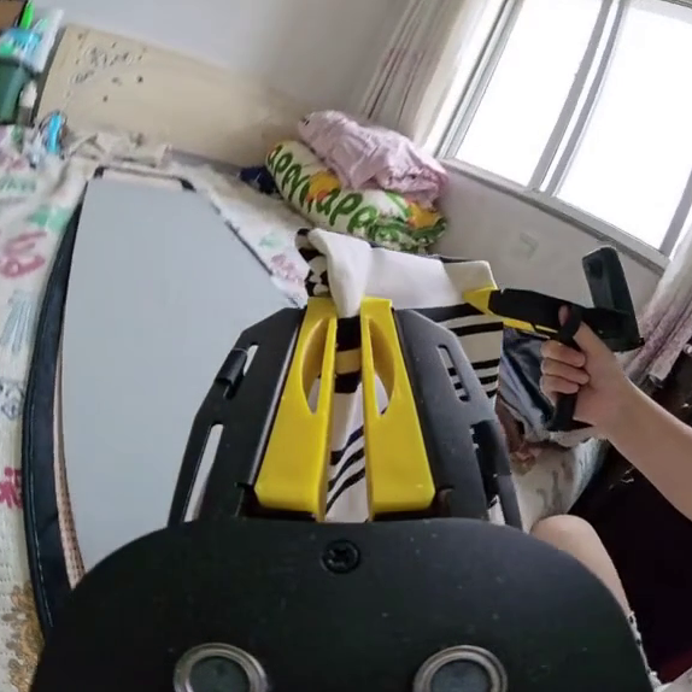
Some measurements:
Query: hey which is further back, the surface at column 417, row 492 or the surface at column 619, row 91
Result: The surface at column 619, row 91
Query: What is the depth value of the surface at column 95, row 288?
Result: Approx. 53.0 cm
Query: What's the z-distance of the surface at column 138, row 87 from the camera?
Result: Approx. 135.7 cm
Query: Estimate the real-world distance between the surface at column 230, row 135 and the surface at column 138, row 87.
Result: Approx. 69.2 cm
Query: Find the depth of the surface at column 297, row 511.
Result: Approx. 6.6 cm
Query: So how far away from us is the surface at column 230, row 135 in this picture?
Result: Approx. 186.4 cm
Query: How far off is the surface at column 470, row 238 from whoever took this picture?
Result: Approx. 168.0 cm
